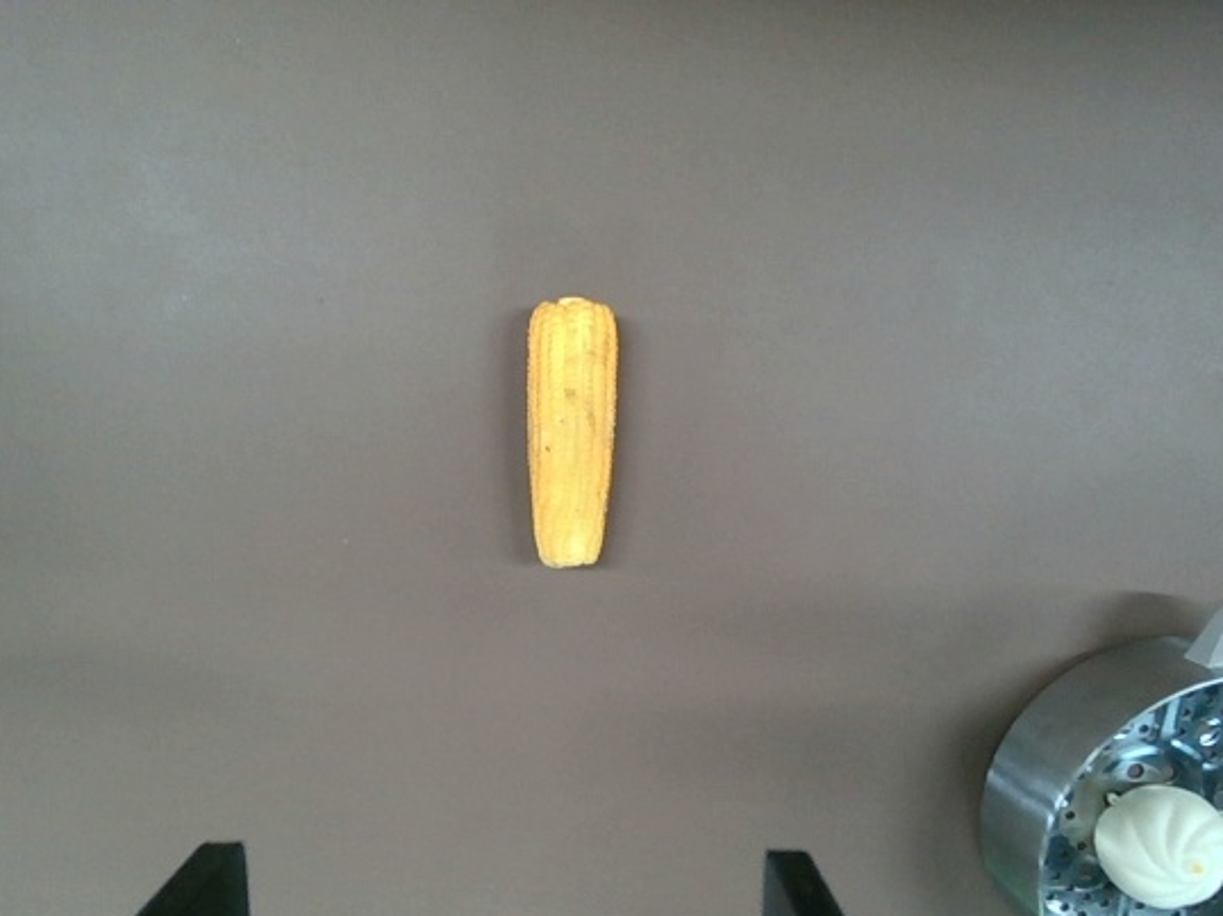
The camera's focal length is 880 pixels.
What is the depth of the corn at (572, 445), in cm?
50.3
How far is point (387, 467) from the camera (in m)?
0.543
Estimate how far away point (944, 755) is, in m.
0.586
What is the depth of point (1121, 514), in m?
0.559
